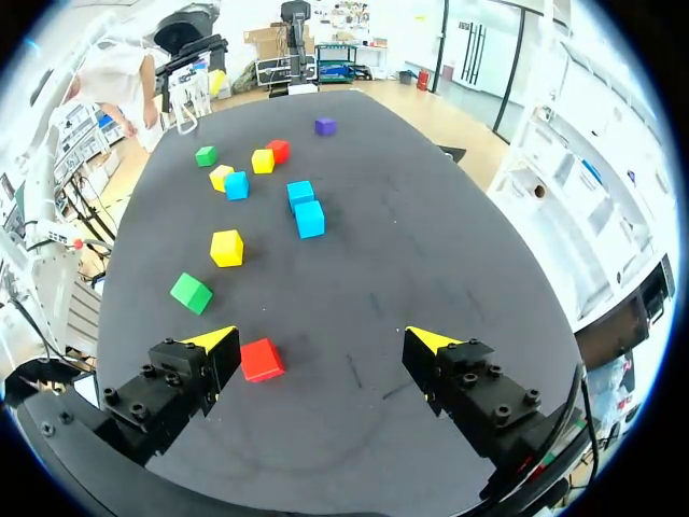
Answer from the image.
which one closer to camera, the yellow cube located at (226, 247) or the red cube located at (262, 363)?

red cube

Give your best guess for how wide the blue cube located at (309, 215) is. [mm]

32

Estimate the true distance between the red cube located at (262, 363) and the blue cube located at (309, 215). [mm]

165

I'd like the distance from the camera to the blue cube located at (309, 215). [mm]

257

